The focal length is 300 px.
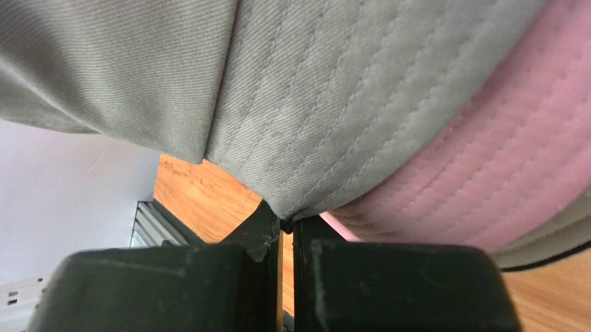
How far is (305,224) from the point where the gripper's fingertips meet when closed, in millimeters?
51

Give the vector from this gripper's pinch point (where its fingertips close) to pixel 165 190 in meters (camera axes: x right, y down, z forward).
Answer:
(-0.266, 0.037, 0.477)

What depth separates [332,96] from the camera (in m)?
0.068

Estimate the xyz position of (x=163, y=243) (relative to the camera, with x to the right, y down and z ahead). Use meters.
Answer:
(-0.245, 0.150, 0.567)

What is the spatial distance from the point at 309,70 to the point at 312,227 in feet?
0.171

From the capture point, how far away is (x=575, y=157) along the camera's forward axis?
7.2cm

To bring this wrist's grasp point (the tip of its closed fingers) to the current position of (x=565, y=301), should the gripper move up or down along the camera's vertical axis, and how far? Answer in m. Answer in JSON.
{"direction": "down", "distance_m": 0.061}

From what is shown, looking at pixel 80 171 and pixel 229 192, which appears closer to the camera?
pixel 229 192

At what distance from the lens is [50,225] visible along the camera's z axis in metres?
0.632

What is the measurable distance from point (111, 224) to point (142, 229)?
84mm

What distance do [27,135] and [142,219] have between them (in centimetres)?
27.9

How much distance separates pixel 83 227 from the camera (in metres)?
0.674

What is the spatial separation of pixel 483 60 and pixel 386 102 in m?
0.021

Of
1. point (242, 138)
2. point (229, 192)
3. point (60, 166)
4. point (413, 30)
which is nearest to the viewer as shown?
point (413, 30)

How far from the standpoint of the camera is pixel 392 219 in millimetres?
95

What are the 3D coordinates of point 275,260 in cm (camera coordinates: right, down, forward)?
(-0.4, 2.4, 7.3)

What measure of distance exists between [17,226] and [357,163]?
78.3cm

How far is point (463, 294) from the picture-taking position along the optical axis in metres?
0.031

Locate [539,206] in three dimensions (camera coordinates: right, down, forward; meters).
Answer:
(0.066, 0.011, 0.078)

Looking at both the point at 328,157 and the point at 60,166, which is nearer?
the point at 328,157

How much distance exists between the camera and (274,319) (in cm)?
6.4

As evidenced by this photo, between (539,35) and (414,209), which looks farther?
(414,209)

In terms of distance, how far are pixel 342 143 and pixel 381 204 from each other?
0.029m

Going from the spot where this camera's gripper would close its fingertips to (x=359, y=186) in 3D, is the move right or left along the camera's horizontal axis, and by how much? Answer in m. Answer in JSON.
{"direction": "right", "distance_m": 0.019}

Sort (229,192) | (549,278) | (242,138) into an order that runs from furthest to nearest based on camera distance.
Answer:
(229,192)
(549,278)
(242,138)

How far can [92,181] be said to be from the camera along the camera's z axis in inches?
26.05

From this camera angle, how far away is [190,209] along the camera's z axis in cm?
52.8
